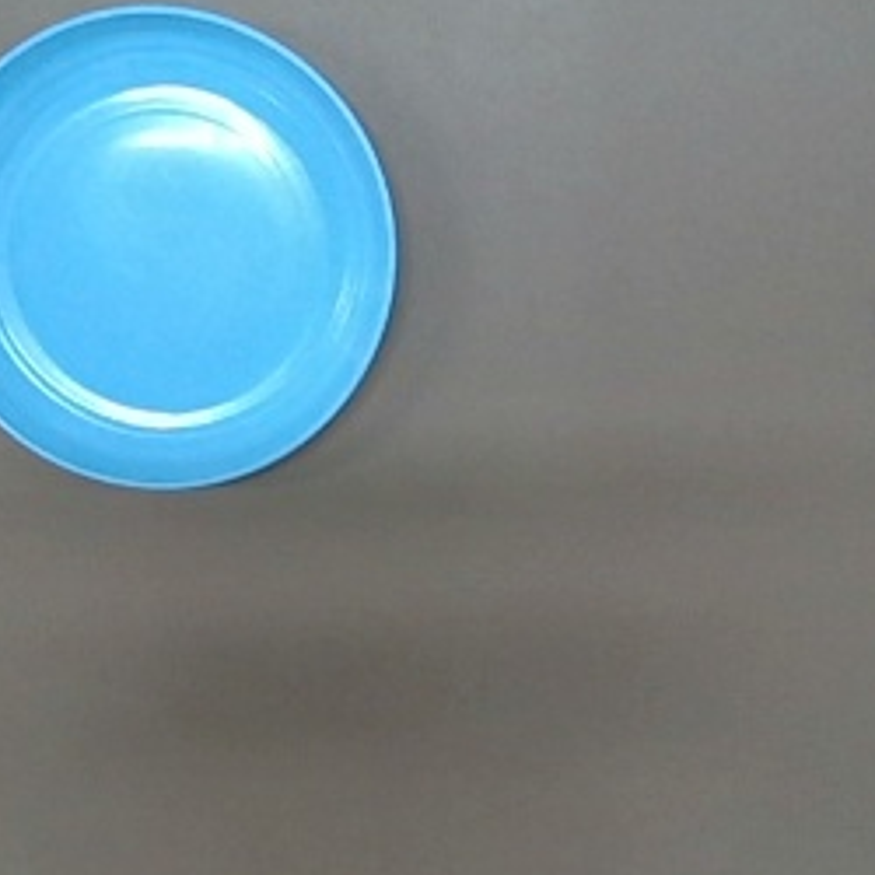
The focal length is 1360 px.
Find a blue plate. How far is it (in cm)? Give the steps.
Location: (159, 218)
Endpoints: (157, 8), (157, 488)
Apparent span = 488 - 8 = 480 px
True span ≈ 19.8 cm
Depth = focal length * true span / apparent span = 1360 * 19.8 / 480 = 56.1 cm
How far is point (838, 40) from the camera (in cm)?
56.1
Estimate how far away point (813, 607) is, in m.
0.603
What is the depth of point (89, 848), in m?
0.628
